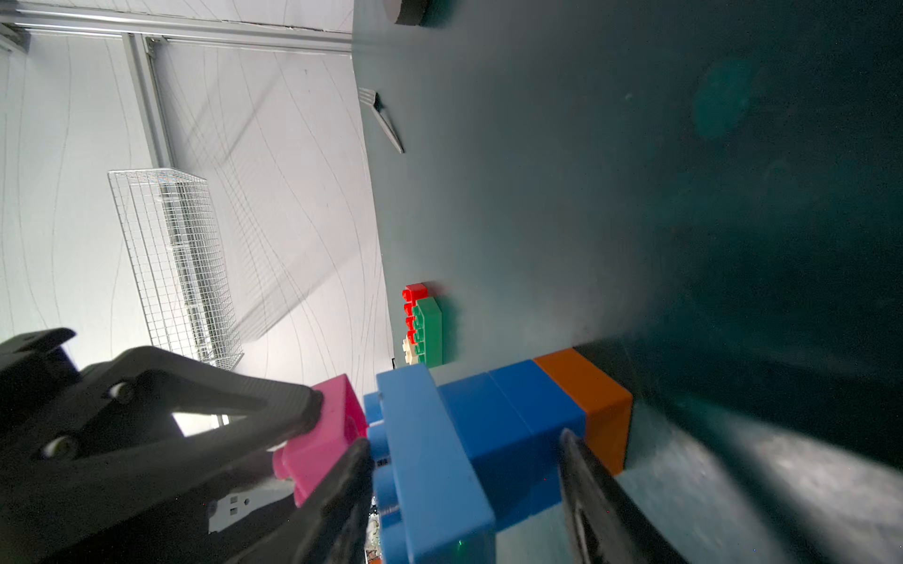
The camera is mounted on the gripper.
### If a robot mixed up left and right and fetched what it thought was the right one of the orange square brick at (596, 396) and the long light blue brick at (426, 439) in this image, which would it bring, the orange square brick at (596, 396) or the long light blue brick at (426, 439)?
the long light blue brick

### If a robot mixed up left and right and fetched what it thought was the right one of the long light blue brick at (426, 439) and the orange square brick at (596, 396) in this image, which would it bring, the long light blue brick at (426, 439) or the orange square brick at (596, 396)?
the long light blue brick

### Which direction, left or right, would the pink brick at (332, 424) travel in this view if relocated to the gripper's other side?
right

